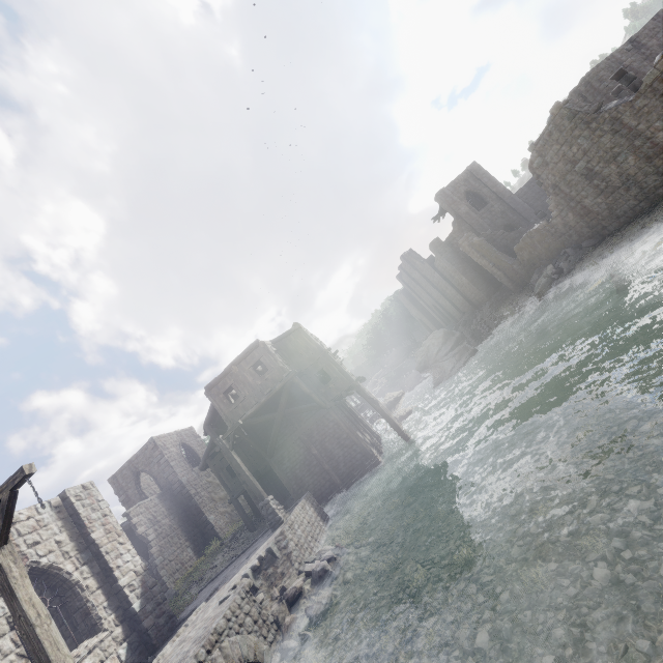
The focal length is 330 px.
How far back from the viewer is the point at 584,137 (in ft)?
56.9

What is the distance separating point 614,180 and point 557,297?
666cm

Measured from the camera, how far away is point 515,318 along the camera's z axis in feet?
84.7

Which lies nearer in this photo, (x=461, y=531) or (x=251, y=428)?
(x=461, y=531)

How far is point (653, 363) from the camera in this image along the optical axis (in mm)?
7715

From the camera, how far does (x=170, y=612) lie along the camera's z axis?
12695mm

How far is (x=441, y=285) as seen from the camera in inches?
1762

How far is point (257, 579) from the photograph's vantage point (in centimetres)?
1082

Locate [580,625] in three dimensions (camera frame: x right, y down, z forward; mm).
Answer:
(2965, 3495, 3945)

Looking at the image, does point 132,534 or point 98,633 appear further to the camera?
point 132,534

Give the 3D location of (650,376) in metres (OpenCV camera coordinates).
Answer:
(7.06, 1.00, 7.35)

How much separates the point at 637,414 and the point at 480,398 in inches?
388

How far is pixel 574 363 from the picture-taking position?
36.9 ft

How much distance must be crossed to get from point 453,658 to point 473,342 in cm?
3145

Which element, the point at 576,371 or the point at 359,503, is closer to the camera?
the point at 576,371

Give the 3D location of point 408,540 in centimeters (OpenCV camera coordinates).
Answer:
(206, 558, 887)

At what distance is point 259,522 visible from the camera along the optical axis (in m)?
24.0

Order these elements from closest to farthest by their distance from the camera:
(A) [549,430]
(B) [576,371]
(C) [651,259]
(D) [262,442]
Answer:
(A) [549,430] < (B) [576,371] < (C) [651,259] < (D) [262,442]

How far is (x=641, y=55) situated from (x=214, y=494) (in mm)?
49032

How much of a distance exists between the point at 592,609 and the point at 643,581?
68cm

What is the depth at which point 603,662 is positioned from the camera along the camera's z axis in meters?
3.47

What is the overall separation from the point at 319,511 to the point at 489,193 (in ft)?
124

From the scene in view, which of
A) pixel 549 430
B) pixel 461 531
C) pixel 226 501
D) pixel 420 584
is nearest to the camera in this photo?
pixel 420 584
